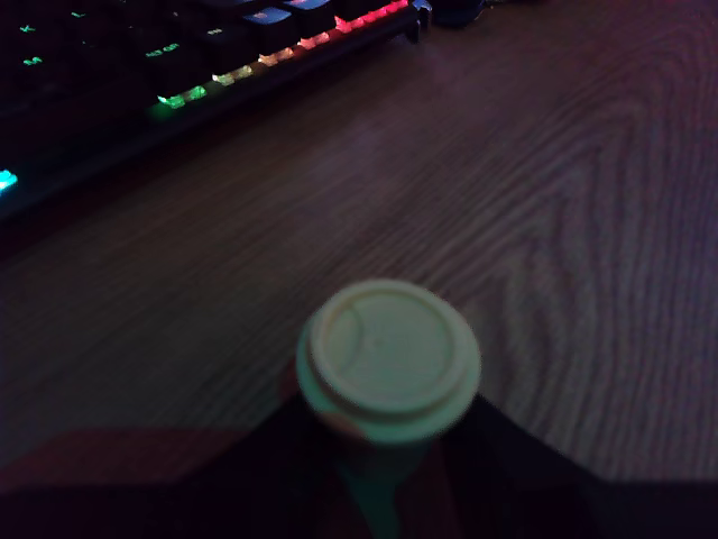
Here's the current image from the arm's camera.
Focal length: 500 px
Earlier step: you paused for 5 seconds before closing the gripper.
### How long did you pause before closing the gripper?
5 seconds

### Which has more distance from the camera: the surface at 323,472 or the surface at 81,148?
The surface at 81,148.

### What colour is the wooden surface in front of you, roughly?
Dark greyish brown

### depth from camera for the spot near 388,357
Give it in centimeters. No need to be exact. Don't use digits.
Ten centimetres.

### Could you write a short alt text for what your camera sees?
A small pale-lidded object held by a gripper over a wood-grain desk, near a backlit keyboard.

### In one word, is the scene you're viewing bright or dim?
Dim

### does the surface at 312,191 sit further than 24 centimetres away from the lens
No.

### By how much does the camera's distance to the surface at 625,51 exceed its distance to the surface at 515,328, in centimeters? No need to be exact. Don't use digits.
Fourteen centimetres.

